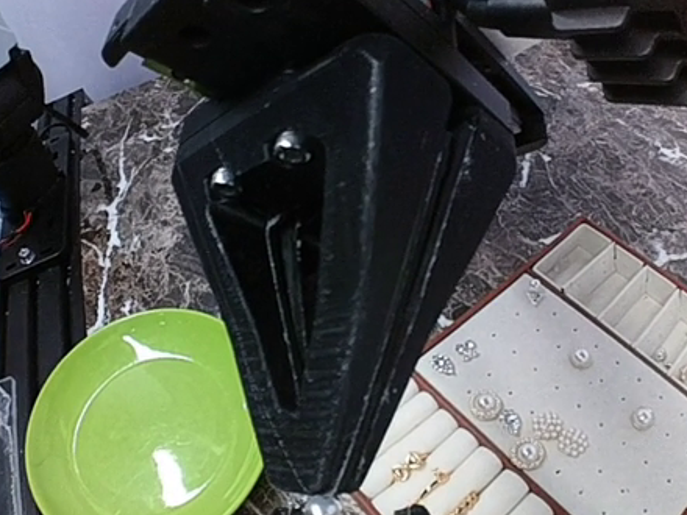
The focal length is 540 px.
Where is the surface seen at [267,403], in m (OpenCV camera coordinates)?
(-0.014, 0.028, 0.099)

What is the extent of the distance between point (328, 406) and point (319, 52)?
6.2 cm

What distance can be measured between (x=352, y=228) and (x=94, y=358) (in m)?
0.27

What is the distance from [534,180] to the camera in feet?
1.22

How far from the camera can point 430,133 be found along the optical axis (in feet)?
0.30

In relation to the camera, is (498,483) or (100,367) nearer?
(498,483)

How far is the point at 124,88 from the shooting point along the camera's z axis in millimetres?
591

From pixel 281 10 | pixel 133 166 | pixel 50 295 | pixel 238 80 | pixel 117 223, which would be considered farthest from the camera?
pixel 133 166

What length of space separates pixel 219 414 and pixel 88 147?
0.35m

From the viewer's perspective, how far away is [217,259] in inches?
4.39

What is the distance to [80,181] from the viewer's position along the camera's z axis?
452 millimetres

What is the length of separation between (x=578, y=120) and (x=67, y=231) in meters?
0.43

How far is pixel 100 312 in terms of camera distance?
0.34 meters

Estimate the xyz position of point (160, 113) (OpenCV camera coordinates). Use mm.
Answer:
(-187, -147, 511)

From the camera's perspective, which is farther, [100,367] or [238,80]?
[100,367]

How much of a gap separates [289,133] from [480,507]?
0.19 metres

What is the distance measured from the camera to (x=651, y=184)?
0.35m

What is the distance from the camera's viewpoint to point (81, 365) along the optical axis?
29.5cm

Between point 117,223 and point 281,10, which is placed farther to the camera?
point 117,223

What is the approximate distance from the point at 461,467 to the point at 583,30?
200mm

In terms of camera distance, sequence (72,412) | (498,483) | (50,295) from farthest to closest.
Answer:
(50,295), (72,412), (498,483)

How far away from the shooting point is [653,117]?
407mm

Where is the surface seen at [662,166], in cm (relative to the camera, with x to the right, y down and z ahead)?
(25.1, -7.2, 36.5)
